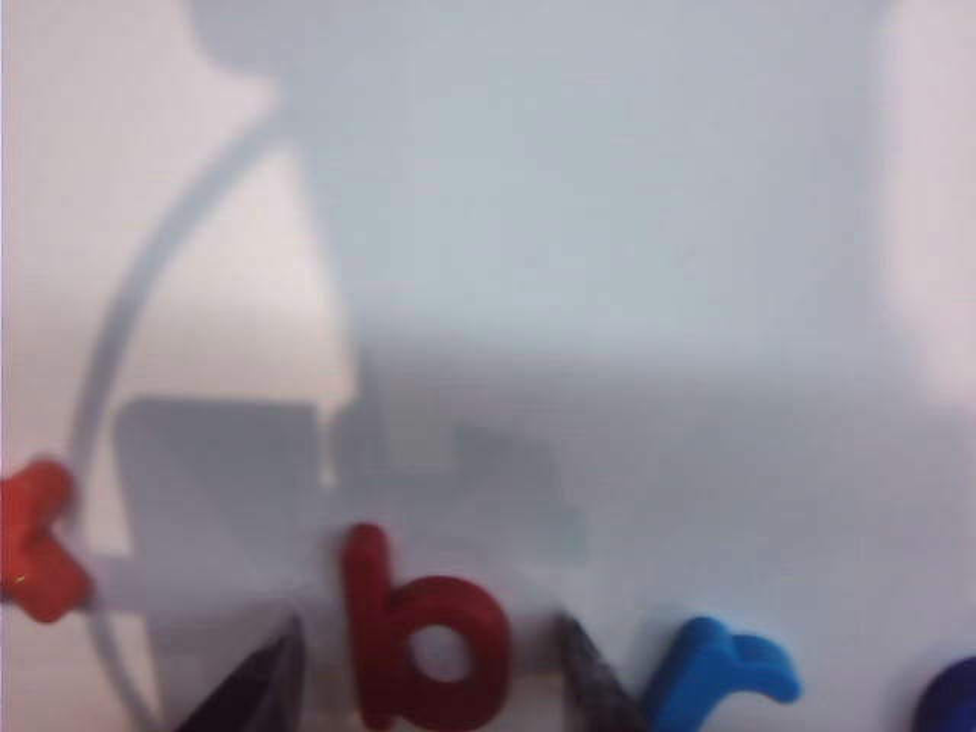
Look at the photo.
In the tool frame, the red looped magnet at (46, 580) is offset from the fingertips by 5.6 centimetres left, 0.3 centimetres up and 0.6 centimetres forward.
